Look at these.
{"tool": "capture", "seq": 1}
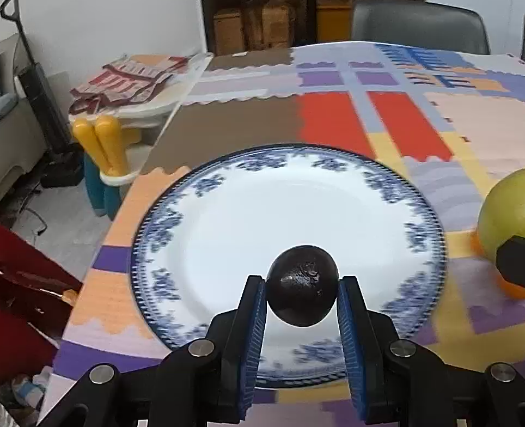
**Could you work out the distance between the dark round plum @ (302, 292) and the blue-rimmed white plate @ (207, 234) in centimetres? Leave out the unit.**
14.3

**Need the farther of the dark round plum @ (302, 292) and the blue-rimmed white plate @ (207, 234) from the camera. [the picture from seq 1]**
blue-rimmed white plate

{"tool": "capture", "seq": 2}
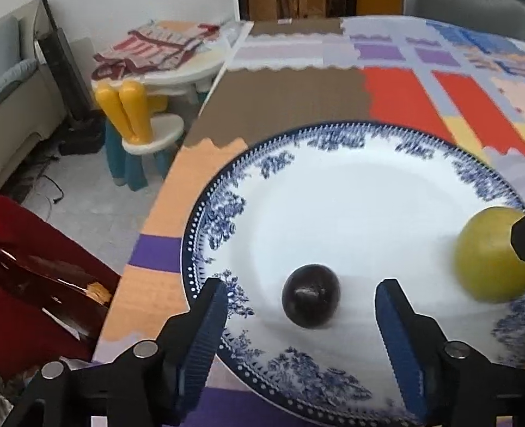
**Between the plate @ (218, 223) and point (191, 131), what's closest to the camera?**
plate @ (218, 223)

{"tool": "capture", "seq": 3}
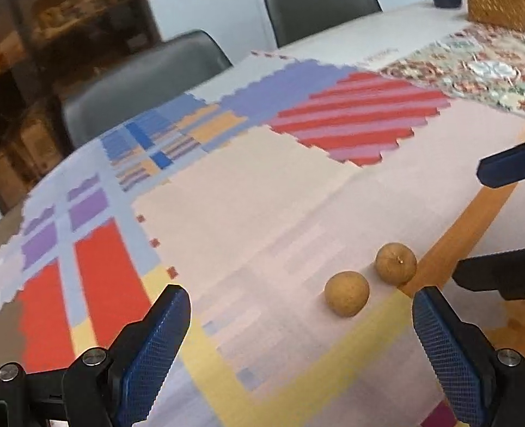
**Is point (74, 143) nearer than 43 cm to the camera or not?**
no

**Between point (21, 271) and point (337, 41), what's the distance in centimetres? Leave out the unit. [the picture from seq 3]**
69.4

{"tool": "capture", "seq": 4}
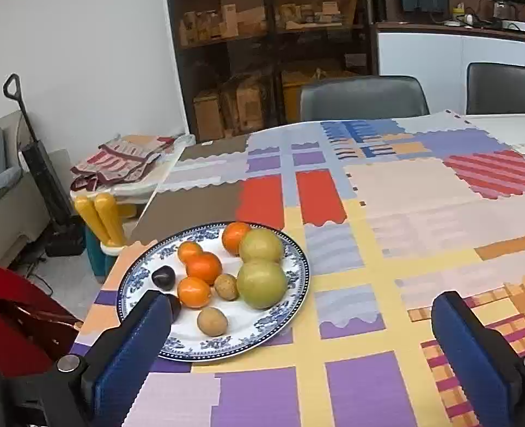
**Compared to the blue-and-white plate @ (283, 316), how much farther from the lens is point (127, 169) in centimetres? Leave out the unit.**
110.7

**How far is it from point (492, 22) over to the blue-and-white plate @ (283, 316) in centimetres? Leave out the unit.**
191.2

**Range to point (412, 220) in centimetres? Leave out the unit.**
41.3

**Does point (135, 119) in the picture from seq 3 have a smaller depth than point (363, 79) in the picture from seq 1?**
no

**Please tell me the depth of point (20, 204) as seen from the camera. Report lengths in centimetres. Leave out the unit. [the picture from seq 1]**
158.8

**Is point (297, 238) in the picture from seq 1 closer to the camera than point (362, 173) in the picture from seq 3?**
yes

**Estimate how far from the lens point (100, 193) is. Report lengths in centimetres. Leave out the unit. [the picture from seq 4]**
127.4

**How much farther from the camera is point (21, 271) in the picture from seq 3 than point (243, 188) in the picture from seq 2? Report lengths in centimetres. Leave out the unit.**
12.8

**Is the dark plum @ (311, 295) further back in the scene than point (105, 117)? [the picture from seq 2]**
no

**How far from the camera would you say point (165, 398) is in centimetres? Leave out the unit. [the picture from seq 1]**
6.5

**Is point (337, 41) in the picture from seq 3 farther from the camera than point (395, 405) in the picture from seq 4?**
yes

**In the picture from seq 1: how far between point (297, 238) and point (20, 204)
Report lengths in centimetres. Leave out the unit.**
199.0

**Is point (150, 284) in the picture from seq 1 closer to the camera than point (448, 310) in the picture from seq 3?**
no

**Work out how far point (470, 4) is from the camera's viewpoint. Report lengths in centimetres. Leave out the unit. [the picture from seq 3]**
55.9

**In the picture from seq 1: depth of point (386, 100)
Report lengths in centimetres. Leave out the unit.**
40.8

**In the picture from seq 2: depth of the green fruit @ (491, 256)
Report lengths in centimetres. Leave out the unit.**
12.8

